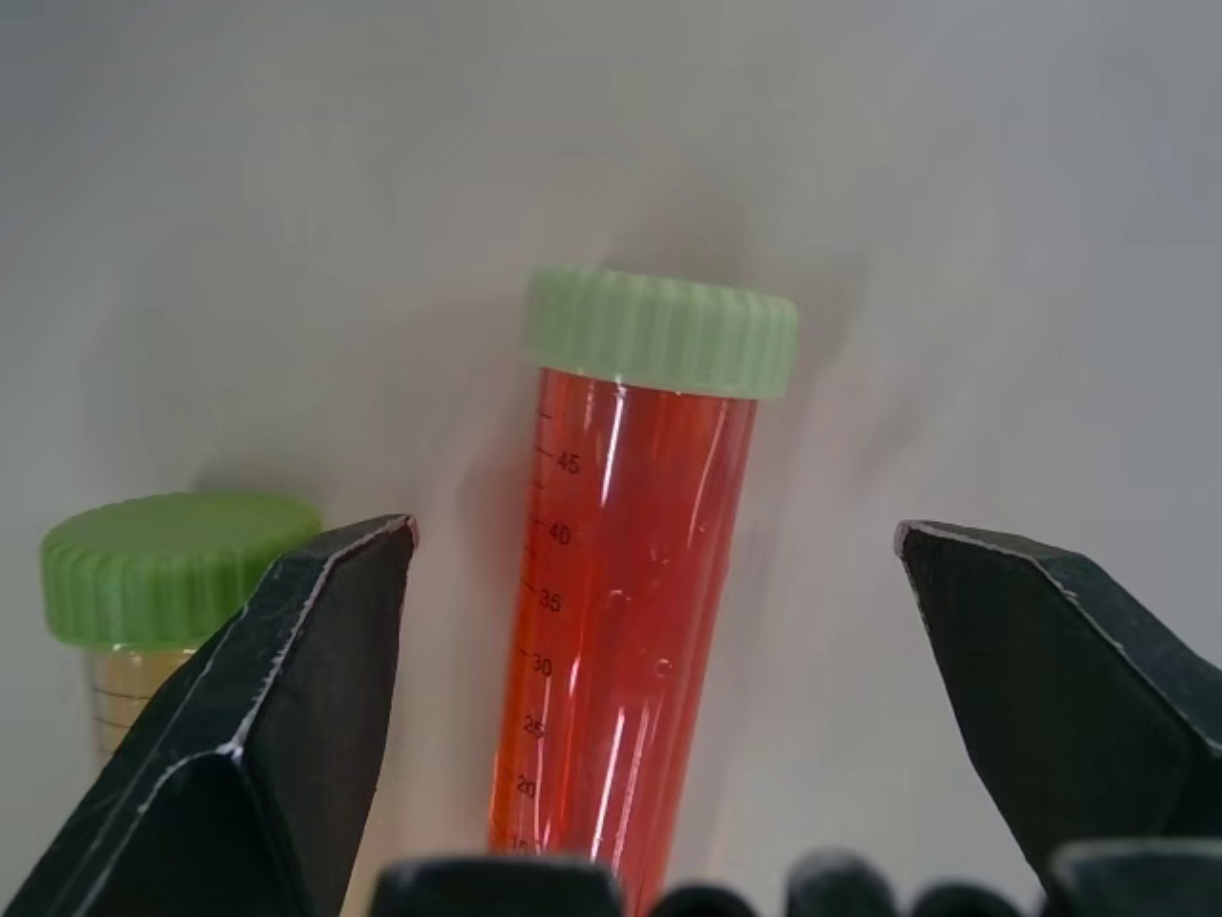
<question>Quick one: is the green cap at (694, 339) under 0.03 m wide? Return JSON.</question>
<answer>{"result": true}</answer>
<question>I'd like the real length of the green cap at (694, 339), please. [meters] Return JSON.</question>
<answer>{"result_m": 0.036}</answer>
